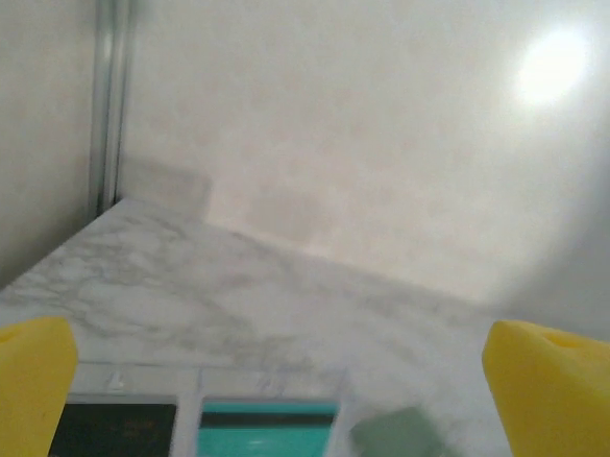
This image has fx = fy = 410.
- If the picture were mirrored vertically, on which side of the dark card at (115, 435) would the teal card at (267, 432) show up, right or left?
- Right
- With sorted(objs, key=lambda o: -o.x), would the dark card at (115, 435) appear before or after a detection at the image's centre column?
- After
